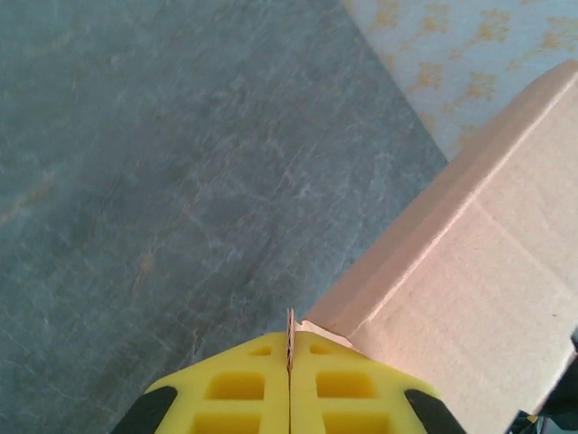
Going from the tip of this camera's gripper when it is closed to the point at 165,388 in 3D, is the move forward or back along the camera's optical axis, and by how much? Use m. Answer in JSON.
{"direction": "back", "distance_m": 0.030}

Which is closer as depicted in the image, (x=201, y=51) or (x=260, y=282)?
(x=260, y=282)

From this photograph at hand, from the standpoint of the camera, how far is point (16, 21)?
31.5 cm

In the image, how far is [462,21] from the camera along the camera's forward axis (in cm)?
58.8

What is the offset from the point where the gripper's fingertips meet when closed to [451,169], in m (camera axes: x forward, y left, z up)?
(0.002, -0.044, 0.048)

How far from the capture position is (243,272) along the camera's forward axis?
1.155ft

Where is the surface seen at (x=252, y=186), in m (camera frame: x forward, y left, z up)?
(0.394, 0.036, 0.034)

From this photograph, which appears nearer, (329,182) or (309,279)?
(309,279)

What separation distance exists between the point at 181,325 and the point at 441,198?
0.266m

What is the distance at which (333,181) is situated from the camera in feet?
1.543

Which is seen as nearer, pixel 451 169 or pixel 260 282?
pixel 451 169

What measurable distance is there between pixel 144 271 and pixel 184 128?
15.7cm

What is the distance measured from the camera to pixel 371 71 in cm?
62.3

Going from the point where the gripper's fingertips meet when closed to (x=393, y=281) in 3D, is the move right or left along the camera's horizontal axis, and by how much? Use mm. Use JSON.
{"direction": "right", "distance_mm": 24}

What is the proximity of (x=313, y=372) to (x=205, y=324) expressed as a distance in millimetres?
264

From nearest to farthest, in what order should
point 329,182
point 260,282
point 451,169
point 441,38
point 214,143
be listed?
1. point 451,169
2. point 260,282
3. point 214,143
4. point 329,182
5. point 441,38

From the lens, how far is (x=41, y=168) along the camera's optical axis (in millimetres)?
284

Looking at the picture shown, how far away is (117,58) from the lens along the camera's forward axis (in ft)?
1.171

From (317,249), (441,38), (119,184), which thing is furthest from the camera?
(441,38)

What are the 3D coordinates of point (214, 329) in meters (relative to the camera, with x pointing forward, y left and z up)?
(0.317, 0.063, -0.100)

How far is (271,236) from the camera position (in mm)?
385

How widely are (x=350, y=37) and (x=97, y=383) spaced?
62.9 centimetres

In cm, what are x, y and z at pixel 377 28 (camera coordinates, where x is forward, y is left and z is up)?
(68.2, -17.9, 36.6)

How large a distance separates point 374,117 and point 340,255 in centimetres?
26.6

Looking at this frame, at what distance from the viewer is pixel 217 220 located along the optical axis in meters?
0.356

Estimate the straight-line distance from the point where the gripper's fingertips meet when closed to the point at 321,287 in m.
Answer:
0.311

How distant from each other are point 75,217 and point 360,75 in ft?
1.628
